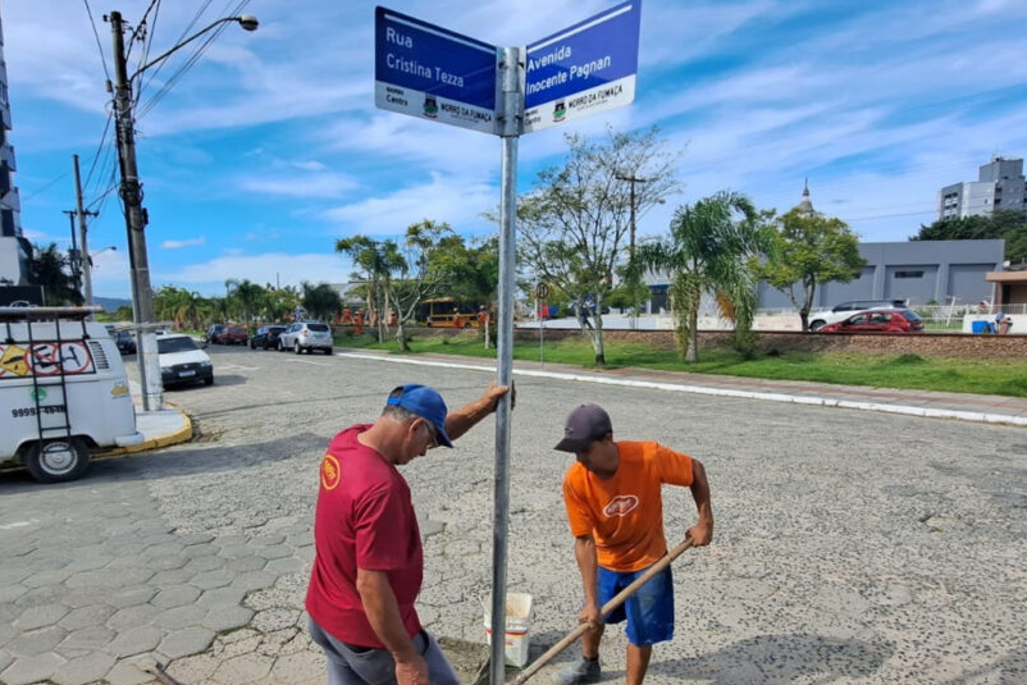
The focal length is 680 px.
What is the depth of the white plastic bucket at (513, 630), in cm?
355.1
